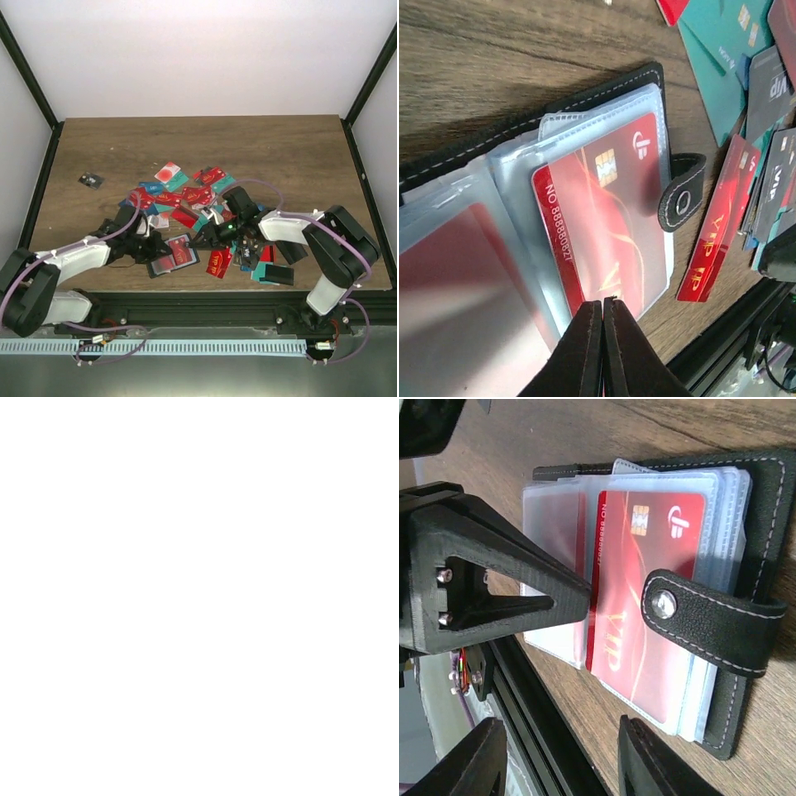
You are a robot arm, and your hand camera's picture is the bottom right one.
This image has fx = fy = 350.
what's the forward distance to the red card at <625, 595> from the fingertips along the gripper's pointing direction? 63 mm
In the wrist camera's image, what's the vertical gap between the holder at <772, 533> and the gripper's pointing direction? Up by 50 mm
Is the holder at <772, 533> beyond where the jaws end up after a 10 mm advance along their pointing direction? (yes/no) Yes
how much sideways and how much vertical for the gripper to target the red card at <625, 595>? Right by 26 mm; up by 17 mm
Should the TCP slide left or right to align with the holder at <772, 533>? Right
